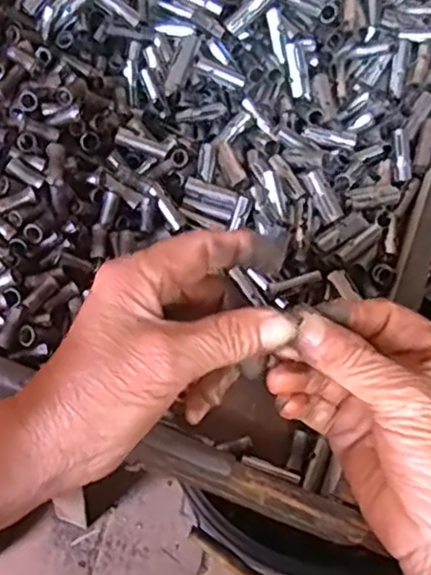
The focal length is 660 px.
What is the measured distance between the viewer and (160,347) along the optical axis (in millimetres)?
265

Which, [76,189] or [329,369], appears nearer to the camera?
[329,369]

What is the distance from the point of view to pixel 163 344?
0.267 metres

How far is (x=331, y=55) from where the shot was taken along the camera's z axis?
506 mm

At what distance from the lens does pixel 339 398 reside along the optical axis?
329mm

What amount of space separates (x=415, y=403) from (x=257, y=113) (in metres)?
0.292

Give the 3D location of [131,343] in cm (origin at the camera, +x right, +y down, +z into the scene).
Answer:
(-3.5, 2.3, 26.9)

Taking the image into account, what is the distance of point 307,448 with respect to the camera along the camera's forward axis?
0.407 m

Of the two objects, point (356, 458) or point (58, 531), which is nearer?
point (356, 458)

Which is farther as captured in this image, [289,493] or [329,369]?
[289,493]

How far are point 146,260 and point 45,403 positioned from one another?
75 mm

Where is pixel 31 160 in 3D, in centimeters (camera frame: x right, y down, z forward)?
(-11.8, -8.1, 41.7)

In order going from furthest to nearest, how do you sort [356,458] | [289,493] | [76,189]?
1. [76,189]
2. [289,493]
3. [356,458]

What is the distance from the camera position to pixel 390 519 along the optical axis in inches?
11.60

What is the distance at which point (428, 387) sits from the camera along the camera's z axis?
0.921 feet

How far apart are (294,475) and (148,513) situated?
0.407 metres

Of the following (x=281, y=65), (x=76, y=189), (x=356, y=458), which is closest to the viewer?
(x=356, y=458)

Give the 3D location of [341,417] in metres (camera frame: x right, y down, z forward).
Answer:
(0.061, 0.064, 0.331)

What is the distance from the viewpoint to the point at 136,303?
0.282m

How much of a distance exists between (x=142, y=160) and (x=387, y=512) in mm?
284

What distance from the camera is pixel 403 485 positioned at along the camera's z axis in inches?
10.93

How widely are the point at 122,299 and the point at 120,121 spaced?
218 mm

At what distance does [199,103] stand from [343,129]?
0.351ft
